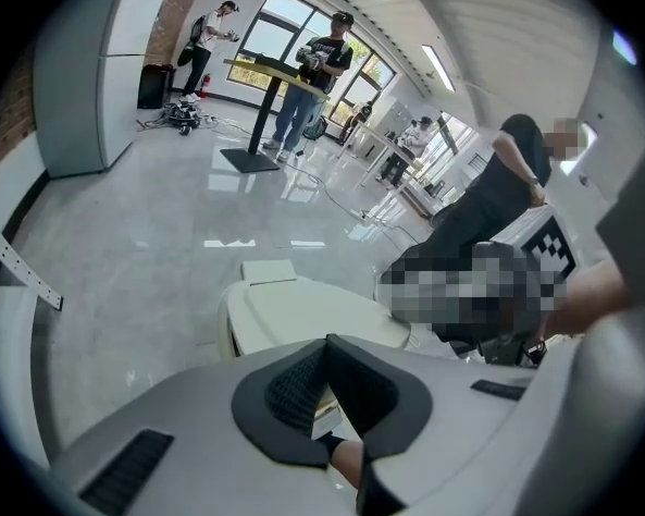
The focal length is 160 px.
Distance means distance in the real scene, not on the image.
> So how far is the point at column 388, row 249 from the point at column 319, row 124?
2.60 m.
> Estimate the distance that separates the point at column 425, row 205 and the point at column 289, row 218.
3.96 m.
> how far away is the point at column 311, row 225 from the camera in this shot
1.09 m.
> How far into the scene is the point at column 375, row 194, counting from the camera?
2.34 m.
> Is the point at column 319, row 124 or the point at column 289, row 218 the nearer one?
The point at column 289, row 218.
> How far does the point at column 335, row 171 lie from the point of view of this shot?
2.06 m.
> Please tell me the depth of the point at column 425, row 205 as seen from the camera.
3.61 m.
